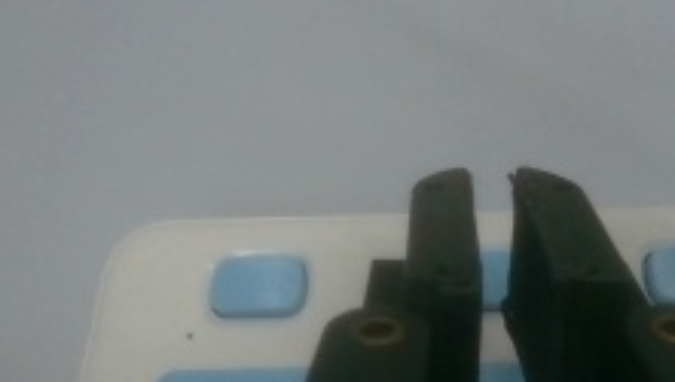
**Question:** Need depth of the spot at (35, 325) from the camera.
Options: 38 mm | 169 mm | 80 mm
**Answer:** 169 mm

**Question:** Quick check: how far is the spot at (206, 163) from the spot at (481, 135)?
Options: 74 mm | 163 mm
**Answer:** 74 mm

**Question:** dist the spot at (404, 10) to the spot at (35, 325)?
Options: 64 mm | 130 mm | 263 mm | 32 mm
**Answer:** 130 mm

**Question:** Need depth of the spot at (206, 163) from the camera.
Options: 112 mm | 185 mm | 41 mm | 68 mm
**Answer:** 185 mm

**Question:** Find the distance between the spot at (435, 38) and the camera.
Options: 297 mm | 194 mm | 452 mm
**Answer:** 194 mm

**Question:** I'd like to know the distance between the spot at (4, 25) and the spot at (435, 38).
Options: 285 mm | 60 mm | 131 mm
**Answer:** 131 mm

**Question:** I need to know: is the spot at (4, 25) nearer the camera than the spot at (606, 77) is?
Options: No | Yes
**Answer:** No

